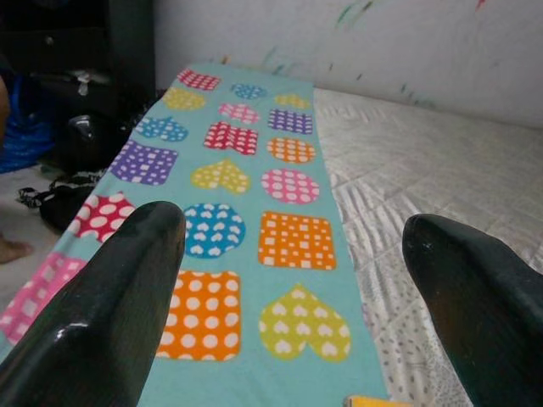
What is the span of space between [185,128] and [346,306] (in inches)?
22.78

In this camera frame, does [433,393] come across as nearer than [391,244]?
Yes

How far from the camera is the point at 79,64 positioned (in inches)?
37.39

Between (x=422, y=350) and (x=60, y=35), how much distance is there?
1082 mm

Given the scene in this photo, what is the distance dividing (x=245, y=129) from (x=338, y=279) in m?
0.505

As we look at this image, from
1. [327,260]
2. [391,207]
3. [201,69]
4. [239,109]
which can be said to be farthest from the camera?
[201,69]

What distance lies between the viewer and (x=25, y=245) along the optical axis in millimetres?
973

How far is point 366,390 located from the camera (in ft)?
1.353

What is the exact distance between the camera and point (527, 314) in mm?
58

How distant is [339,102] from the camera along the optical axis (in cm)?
122.2

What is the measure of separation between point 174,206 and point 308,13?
1287mm

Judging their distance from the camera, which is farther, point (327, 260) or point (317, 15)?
point (317, 15)

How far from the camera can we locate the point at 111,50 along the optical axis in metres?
0.930

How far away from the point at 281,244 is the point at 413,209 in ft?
1.112

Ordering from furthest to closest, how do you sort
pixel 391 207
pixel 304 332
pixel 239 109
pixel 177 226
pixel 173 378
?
pixel 239 109 → pixel 391 207 → pixel 304 332 → pixel 173 378 → pixel 177 226

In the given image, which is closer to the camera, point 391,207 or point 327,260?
point 327,260

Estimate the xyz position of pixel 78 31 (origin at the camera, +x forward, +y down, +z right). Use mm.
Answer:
(892, -444, -513)

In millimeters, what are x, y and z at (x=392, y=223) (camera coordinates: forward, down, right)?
(700, 43, 238)

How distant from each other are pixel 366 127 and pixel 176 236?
106.5cm

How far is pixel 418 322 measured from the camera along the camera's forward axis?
512mm

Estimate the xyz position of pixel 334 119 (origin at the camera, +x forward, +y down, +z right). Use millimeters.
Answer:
(1081, -261, 187)

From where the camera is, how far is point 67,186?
3.300 feet

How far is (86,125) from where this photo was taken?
1093 millimetres
